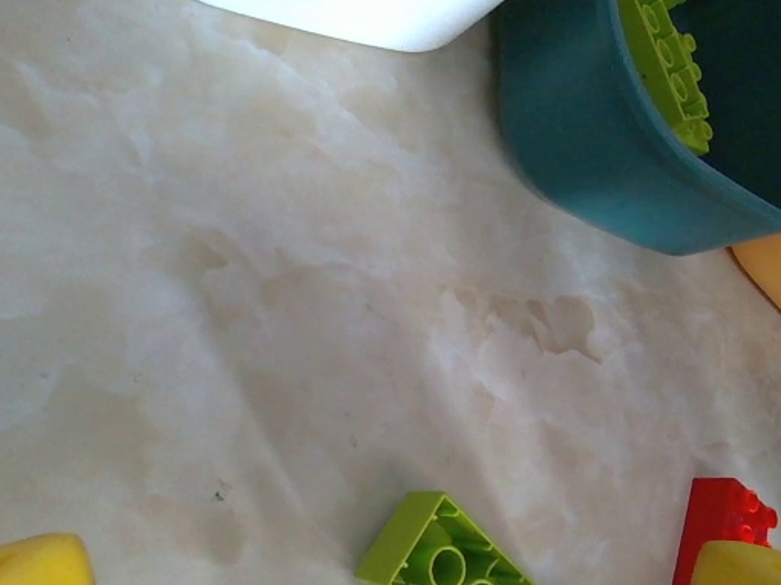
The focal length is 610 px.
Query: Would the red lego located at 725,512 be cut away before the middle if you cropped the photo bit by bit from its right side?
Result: yes
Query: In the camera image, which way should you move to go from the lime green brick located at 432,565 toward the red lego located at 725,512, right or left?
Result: right
